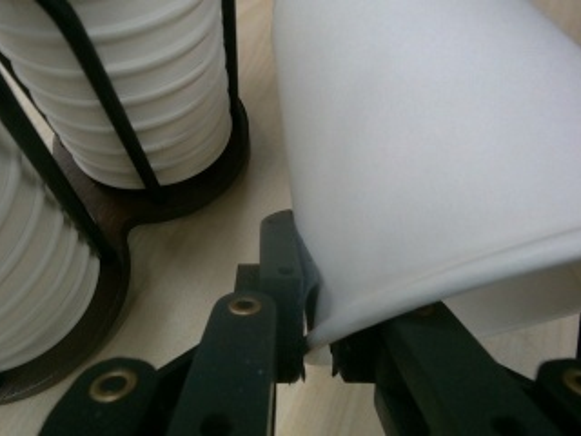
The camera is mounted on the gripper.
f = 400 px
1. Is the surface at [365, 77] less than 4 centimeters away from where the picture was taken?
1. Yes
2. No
2
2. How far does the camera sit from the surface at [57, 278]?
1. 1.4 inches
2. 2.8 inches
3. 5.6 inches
3
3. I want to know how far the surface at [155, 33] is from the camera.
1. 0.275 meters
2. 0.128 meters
2
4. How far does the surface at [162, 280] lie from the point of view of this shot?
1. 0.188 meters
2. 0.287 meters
1
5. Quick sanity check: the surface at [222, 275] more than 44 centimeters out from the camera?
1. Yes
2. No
2
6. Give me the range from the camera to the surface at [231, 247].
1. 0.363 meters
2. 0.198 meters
2
